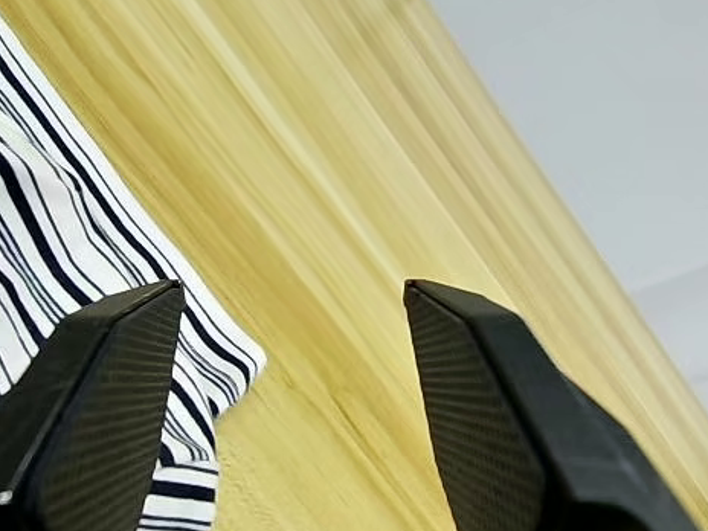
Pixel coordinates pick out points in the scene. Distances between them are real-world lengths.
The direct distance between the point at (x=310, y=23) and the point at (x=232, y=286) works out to 26.5 cm.
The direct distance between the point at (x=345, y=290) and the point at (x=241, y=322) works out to 7.7 cm.
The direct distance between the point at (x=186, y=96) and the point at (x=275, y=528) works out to 19.5 cm.
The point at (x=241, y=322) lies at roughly 18.6 cm from the camera.
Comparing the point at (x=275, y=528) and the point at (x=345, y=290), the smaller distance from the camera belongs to the point at (x=275, y=528).
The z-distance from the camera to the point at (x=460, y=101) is 59.5 cm.
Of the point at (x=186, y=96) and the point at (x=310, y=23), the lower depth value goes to the point at (x=186, y=96).
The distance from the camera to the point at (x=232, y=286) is 19.2 cm.
